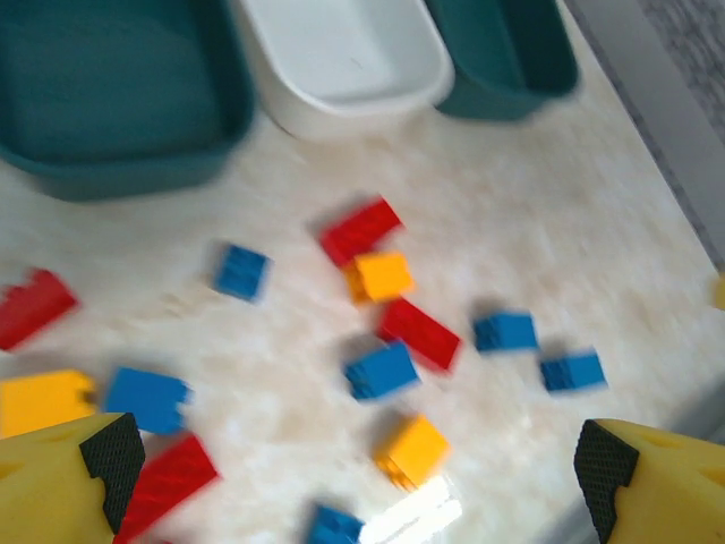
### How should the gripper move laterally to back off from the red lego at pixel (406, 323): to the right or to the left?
left

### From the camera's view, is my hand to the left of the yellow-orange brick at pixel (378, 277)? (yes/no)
yes

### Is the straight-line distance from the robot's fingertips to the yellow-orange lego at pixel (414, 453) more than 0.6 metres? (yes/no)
no

